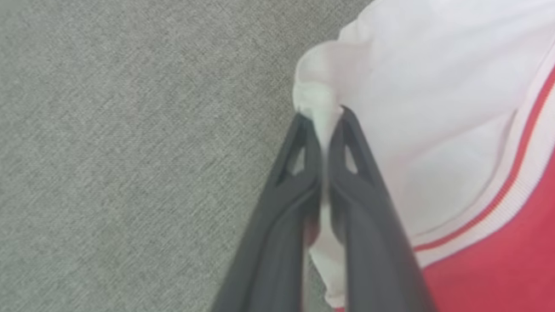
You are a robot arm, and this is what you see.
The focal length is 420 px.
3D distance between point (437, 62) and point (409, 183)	5.0 centimeters.
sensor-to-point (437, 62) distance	15.8 centimeters.
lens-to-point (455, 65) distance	15.7 centimeters.
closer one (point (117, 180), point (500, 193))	Point (500, 193).
